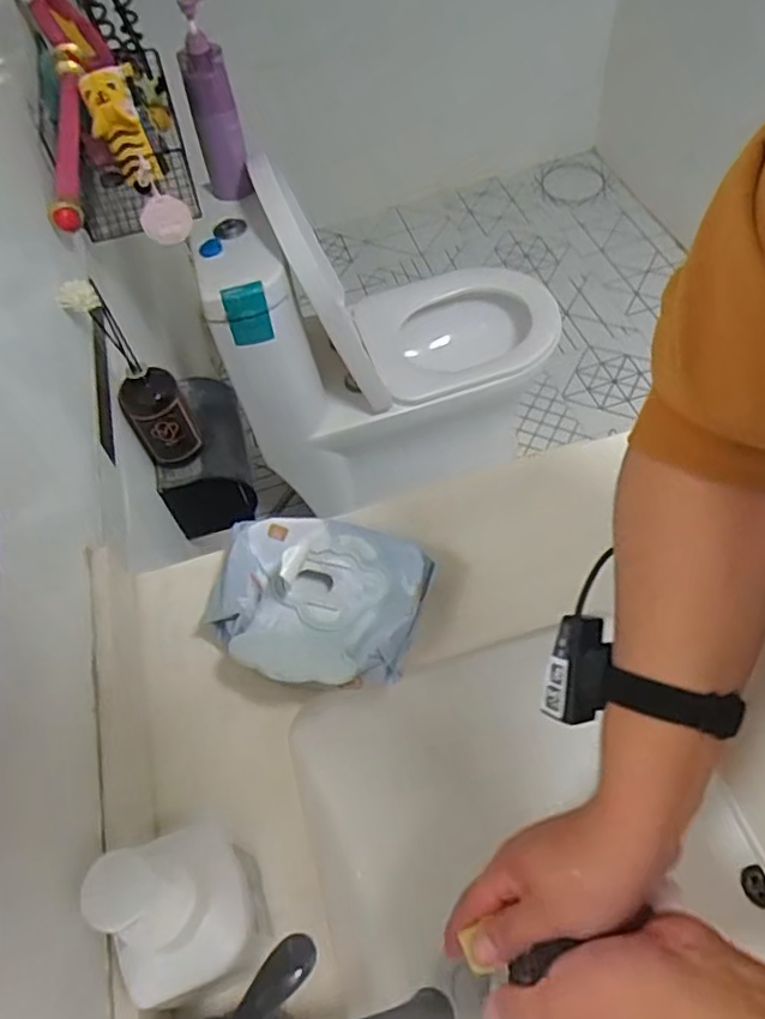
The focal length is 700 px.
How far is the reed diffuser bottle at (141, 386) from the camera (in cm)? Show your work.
Endpoints: (82, 280), (186, 464)
True span ≈ 25.9 cm
Apparent span = sqrt((186 - 82)^2 + (464 - 280)^2) = 211 px
Depth = focal length * true span / apparent span = 700 * 25.9 / 211 = 85.9 cm
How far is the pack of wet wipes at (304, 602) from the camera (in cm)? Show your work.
Endpoints: (207, 602), (423, 602)
True span ≈ 18.3 cm
Apparent span = 423 - 207 = 216 px
Depth = focal length * true span / apparent span = 700 * 18.3 / 216 = 59.3 cm
